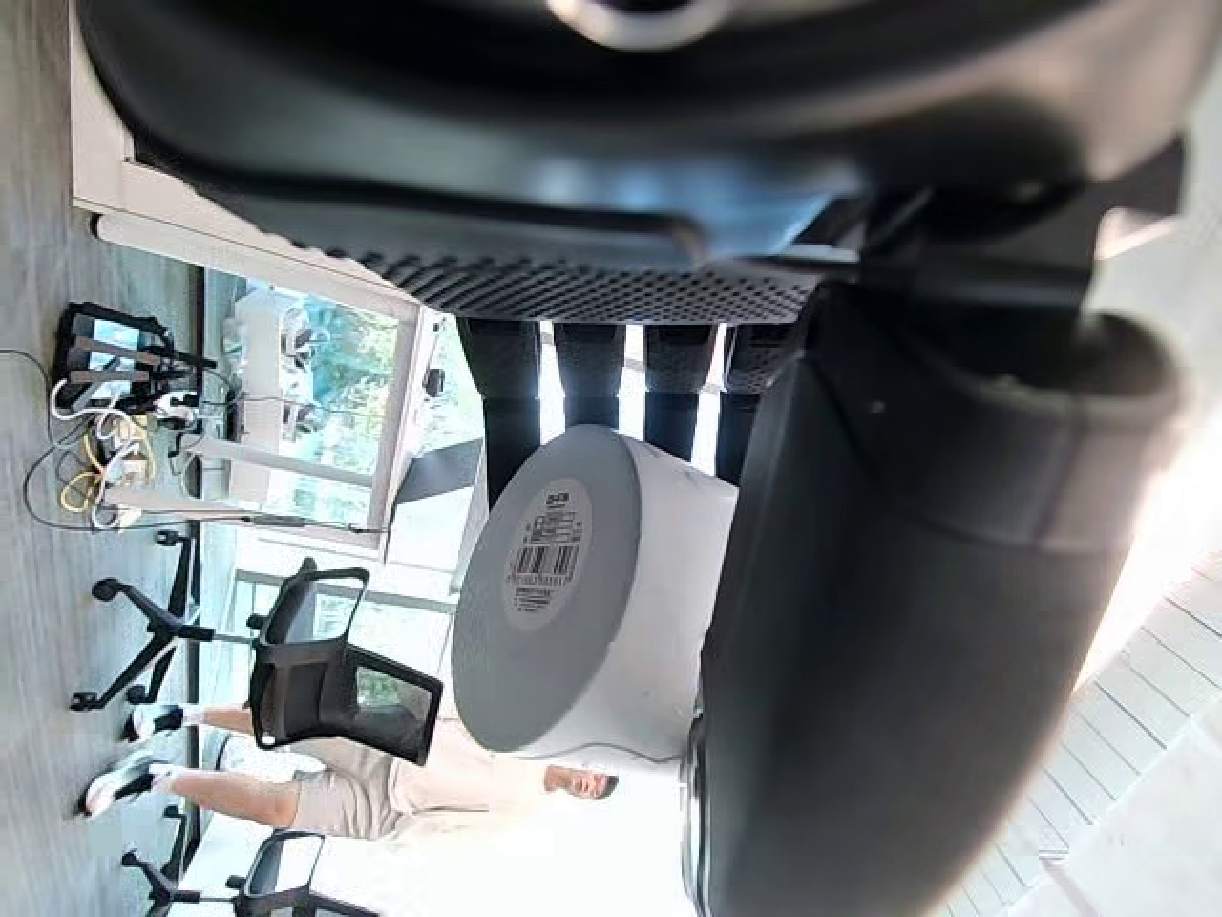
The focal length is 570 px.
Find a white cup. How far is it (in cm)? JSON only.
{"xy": [615, 661], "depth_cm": 8.9}
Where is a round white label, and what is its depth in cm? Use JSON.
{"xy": [548, 560], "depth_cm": 11.0}
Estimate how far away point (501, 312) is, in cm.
9.7
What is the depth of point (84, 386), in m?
1.221
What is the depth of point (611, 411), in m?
0.143
